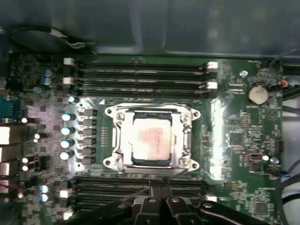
Query: Along the viewing direction, how far away is the spot at pixel 73,161?
Options: 20.3 centimeters | 5.3 centimeters | 10.4 centimeters | 39.6 centimeters
Result: 20.3 centimeters
Query: Can you tell how far the cpu cover located at 185,136 is from the camera?
Options: 19.7 centimeters | 8.8 centimeters | 5.8 centimeters | 13.1 centimeters
Result: 19.7 centimeters
Query: Is it the case that the spot at pixel 207,18 lies farther from the camera than the spot at pixel 52,128?
Options: Yes | No
Result: No
